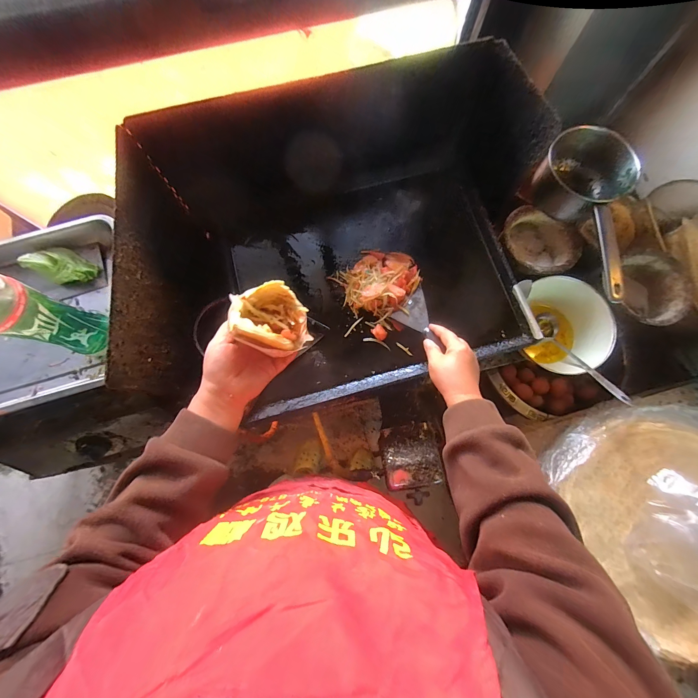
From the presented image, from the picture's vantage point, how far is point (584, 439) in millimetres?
585

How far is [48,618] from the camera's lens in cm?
21.7

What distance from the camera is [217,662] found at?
6.33 inches

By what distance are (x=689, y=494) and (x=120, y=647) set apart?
0.768 m

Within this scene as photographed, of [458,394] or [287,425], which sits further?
[287,425]

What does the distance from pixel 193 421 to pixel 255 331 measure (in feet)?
0.413

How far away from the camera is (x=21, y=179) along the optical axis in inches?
29.37

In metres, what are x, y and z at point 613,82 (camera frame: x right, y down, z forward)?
(0.619, -0.623, 0.709)

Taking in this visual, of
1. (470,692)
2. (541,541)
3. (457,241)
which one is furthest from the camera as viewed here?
(457,241)

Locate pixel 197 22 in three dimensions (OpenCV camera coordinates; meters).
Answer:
(-0.275, -0.594, 0.551)

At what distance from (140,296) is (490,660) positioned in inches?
21.30

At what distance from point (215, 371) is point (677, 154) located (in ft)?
3.528

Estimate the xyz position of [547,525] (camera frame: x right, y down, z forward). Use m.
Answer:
(0.198, 0.176, 0.302)

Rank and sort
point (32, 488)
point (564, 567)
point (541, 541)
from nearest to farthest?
point (564, 567)
point (541, 541)
point (32, 488)

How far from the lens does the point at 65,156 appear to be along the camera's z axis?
70.4cm

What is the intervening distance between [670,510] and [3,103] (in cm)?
142.5

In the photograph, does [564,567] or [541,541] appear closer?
[564,567]

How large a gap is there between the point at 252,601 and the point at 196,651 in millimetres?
36

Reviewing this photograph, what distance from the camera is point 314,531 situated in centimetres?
27.5

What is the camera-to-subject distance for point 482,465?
36.0 centimetres

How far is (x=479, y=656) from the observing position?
0.585ft

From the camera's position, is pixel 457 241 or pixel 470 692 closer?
pixel 470 692

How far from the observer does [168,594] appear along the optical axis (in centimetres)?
20.7
